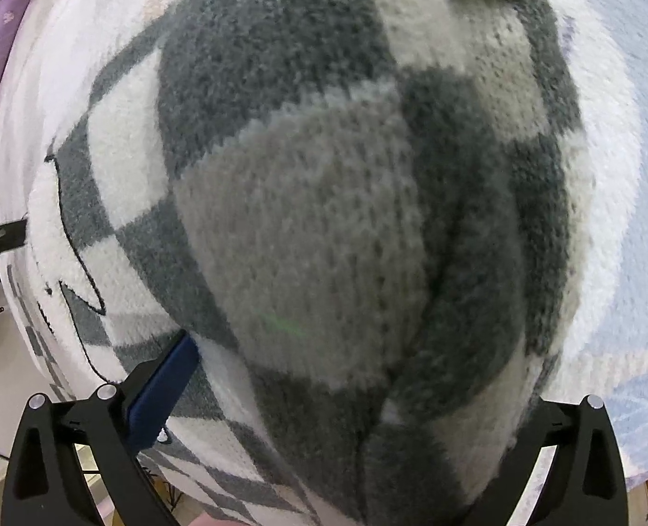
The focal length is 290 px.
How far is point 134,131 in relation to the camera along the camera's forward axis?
83mm

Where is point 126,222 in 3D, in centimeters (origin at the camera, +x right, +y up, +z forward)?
(-8.6, 1.7, 10.4)

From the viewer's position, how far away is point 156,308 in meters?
0.115

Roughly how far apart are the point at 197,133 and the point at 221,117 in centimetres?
1.1

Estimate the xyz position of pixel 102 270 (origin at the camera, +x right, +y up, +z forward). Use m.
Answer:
(-0.121, -0.006, 0.125)

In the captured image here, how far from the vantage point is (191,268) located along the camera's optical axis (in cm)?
9.5

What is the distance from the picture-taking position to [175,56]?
65mm

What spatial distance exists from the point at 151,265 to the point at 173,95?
0.069 metres

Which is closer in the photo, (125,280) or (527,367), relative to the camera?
(527,367)

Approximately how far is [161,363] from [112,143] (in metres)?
0.091

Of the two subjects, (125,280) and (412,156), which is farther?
(125,280)

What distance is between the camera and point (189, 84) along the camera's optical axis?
0.219 feet

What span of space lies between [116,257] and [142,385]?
7.4 cm

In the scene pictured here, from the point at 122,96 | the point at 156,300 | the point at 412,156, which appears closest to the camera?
the point at 412,156

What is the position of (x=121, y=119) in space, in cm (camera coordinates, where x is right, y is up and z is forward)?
(-8.0, 5.6, 8.3)

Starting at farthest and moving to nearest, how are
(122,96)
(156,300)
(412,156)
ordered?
1. (156,300)
2. (122,96)
3. (412,156)

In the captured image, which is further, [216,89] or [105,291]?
[105,291]

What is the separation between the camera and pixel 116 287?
12.4 cm

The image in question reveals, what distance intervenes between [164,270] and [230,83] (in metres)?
0.077

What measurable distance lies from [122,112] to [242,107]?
66 millimetres

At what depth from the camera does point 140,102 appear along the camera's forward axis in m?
0.077

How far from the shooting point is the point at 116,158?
9.2cm

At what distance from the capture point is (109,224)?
0.357 feet
